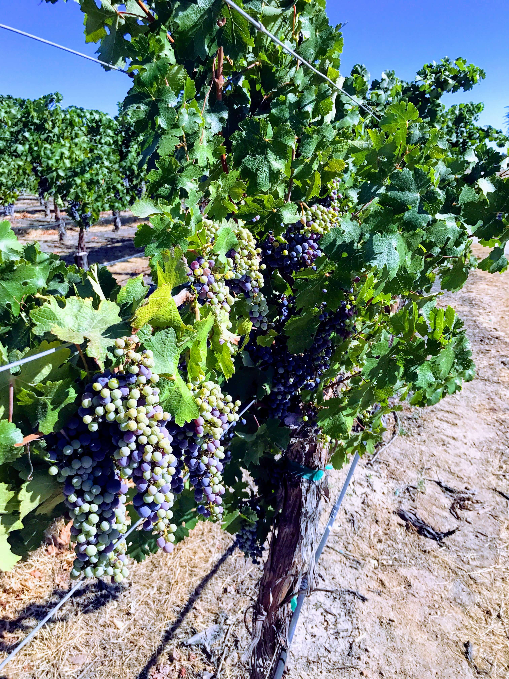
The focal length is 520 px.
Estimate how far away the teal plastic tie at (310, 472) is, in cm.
98.1
